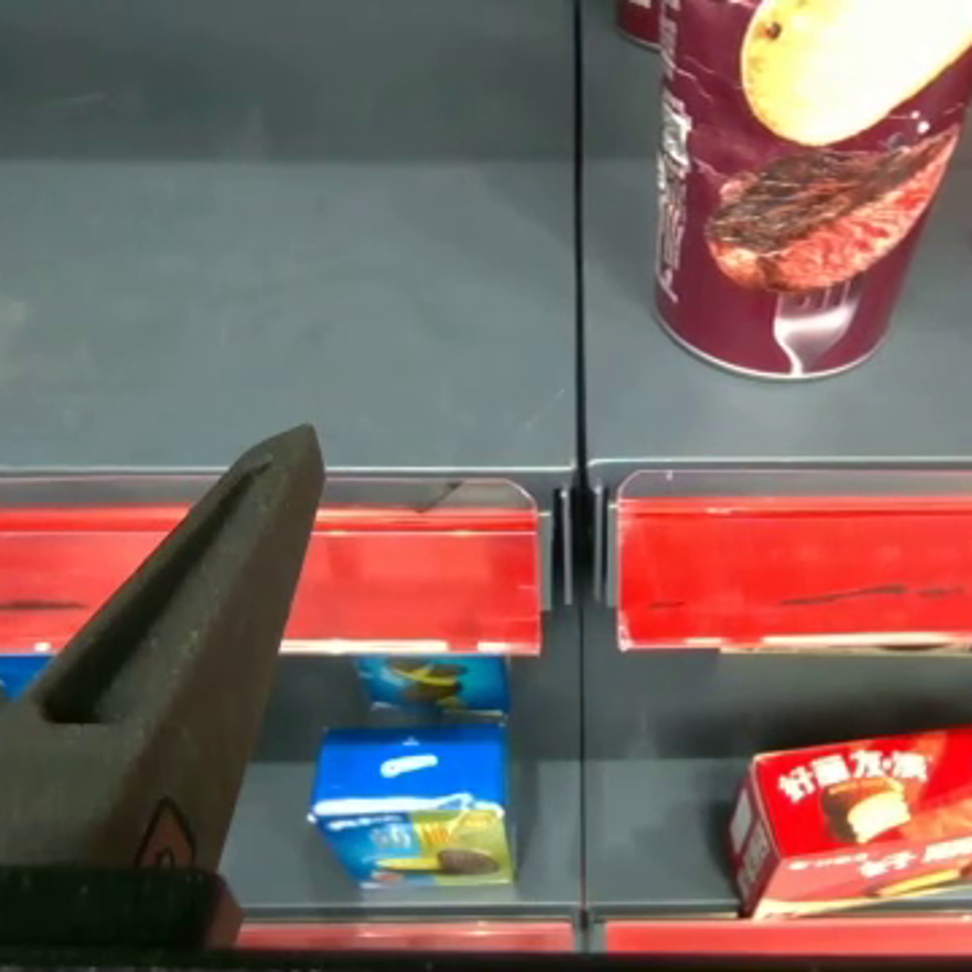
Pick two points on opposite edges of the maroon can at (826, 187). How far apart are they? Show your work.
Physical size ≈ 6.4 cm
Edges: (659, 183), (937, 190)
Apparent size = √((937 - 659)² + (190 - 183)²) = 278 px
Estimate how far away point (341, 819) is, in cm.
45.0
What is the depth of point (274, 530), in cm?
10.4
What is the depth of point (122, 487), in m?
0.215
